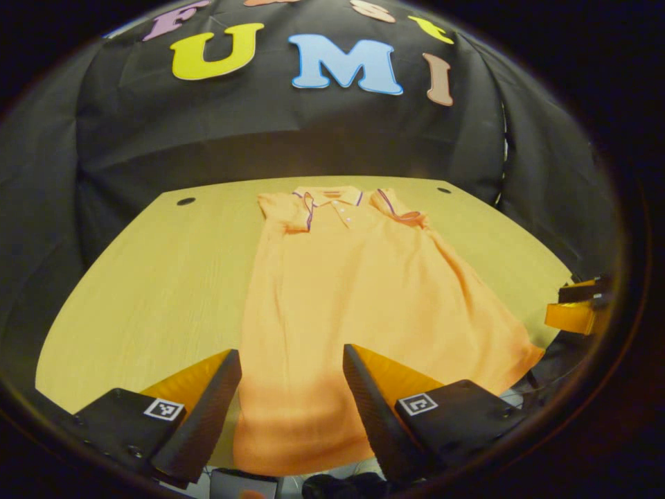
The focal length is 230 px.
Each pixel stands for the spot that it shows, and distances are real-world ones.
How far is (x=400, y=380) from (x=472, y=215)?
26.03 inches

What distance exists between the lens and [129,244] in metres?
0.32

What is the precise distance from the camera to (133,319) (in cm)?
18.4

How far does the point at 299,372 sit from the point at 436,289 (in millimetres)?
219

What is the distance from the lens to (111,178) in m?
0.52

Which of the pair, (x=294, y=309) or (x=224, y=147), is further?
(x=224, y=147)

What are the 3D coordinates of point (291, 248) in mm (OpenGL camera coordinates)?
(-66, 2, -359)

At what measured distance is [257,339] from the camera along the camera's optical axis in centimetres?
20.5

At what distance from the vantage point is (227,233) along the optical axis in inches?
15.45

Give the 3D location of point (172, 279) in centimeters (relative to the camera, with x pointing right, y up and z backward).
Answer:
(-23.1, -5.0, -26.0)

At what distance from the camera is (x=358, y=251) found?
360mm

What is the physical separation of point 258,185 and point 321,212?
1.003ft

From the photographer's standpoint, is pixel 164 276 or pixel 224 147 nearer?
pixel 164 276

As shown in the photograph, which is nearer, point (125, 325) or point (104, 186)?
point (125, 325)

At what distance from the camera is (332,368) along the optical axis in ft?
0.62

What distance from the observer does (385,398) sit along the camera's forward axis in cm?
8.3

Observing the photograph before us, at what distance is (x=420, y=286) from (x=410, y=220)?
0.669 feet

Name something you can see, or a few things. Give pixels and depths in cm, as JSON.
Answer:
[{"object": "orange polo shirt", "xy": [358, 291], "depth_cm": 28.3}, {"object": "yellow wooden table", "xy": [157, 277], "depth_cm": 25.8}]
